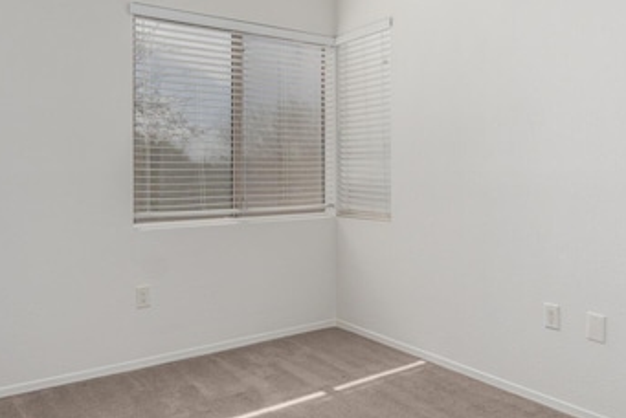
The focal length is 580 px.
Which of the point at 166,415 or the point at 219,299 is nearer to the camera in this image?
the point at 166,415

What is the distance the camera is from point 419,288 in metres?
3.55

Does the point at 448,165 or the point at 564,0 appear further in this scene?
the point at 448,165

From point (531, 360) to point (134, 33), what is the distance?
2.76 meters

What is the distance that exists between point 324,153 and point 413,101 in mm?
883

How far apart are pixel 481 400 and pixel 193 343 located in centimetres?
168

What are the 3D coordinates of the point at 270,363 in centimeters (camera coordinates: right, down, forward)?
(-25, 89, 344)

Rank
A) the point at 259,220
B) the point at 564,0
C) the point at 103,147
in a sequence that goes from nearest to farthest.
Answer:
the point at 564,0 → the point at 103,147 → the point at 259,220

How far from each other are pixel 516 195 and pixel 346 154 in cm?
144

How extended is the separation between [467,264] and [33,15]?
2.65 m

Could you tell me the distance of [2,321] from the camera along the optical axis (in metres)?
2.91

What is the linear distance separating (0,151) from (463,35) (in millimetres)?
2501

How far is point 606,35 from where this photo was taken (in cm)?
254

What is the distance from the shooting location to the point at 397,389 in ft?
10.1

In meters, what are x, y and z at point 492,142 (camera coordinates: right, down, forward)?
(0.95, -0.36, 3.07)

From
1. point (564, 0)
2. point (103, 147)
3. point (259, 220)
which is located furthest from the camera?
point (259, 220)

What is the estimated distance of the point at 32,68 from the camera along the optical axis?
290 cm

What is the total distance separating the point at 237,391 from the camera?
3.04 meters

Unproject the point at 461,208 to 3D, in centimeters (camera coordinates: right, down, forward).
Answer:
(83, -1, 326)

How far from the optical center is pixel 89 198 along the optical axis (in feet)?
10.2

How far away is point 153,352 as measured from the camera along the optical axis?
3414mm

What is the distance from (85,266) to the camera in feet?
10.3

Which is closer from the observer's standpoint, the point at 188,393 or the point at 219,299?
the point at 188,393
